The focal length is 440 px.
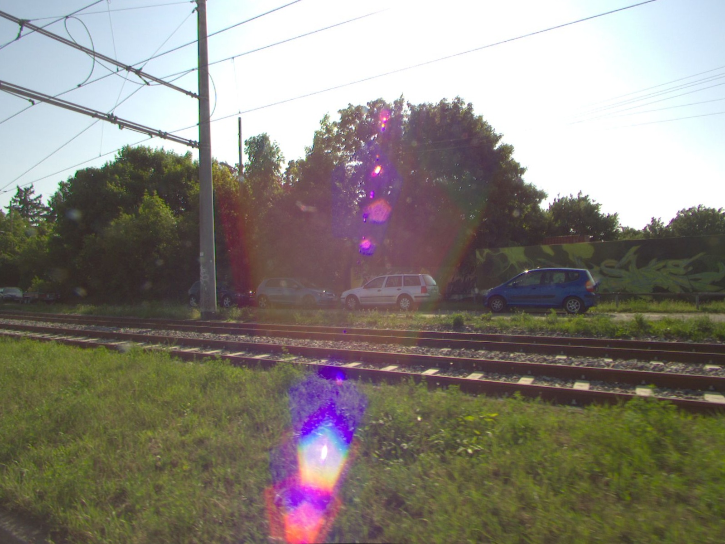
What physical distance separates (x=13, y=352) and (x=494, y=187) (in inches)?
1192

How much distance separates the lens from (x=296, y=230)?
23682 millimetres

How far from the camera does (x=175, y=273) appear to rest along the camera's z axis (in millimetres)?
28329

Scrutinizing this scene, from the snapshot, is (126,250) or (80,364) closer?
(80,364)

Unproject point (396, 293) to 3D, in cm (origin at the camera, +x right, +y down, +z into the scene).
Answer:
(134, 85, 1788)

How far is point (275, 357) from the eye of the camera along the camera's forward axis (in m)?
7.82

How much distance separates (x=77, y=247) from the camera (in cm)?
3575

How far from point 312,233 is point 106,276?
17.8 metres

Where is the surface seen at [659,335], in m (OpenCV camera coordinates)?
(5.72, 1.18, 8.74)

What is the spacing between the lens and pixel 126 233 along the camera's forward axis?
2759cm

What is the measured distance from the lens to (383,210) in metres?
33.6

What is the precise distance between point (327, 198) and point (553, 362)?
20049 millimetres

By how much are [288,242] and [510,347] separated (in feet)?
56.2

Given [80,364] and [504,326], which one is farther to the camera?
[504,326]

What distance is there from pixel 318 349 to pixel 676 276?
20687mm

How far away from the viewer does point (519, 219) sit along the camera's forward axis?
1497 inches

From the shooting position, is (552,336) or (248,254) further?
(248,254)

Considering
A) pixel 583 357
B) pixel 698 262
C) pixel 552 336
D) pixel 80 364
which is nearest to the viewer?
pixel 80 364

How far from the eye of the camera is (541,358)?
6.96 meters

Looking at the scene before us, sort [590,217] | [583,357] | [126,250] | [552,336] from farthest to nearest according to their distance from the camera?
1. [590,217]
2. [126,250]
3. [552,336]
4. [583,357]

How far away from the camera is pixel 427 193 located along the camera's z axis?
3191 centimetres

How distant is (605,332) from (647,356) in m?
2.43

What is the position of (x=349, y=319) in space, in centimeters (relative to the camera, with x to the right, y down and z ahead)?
(-38, 128, 1240)
